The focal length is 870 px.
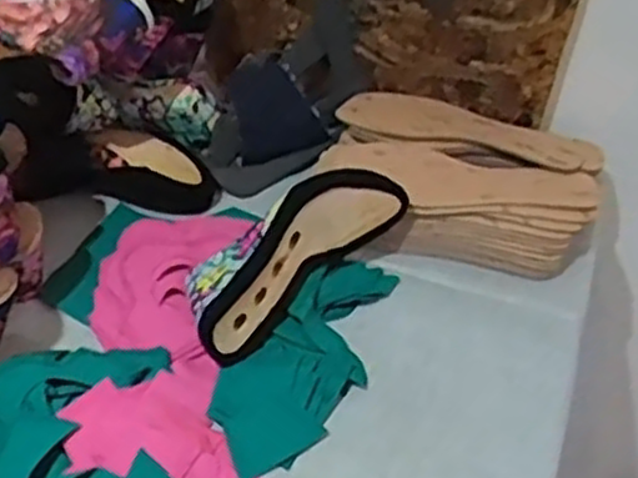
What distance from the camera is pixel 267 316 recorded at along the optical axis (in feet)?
2.43

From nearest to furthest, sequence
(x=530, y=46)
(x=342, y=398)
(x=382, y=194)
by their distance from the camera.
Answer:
(x=342, y=398) → (x=382, y=194) → (x=530, y=46)

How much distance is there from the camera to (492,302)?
0.83 metres

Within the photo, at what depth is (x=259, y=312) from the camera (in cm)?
73.5

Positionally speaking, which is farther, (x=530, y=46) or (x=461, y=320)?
(x=530, y=46)

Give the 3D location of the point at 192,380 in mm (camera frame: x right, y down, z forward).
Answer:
(-107, 119, 721)

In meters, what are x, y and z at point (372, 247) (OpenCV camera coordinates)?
(0.050, 0.010, 0.854)

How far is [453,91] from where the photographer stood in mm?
954

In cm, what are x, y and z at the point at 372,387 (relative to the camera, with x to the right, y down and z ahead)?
(4.4, 12.6, 73.3)

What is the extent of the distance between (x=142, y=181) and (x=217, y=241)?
4.69 inches

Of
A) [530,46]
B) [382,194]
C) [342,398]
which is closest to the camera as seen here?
[342,398]

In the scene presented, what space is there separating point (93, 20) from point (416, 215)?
34.1 centimetres

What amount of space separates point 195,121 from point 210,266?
0.21 m

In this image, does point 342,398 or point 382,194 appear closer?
point 342,398

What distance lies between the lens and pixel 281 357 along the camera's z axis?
737 mm

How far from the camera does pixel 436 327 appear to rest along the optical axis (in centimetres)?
79.4

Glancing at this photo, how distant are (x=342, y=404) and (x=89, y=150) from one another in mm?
369

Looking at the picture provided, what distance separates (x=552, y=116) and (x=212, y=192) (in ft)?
1.17

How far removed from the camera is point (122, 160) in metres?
0.86

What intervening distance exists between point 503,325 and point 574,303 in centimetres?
6.8

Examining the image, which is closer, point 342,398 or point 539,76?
point 342,398

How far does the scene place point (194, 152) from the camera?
922 mm

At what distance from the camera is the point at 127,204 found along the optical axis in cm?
89.7
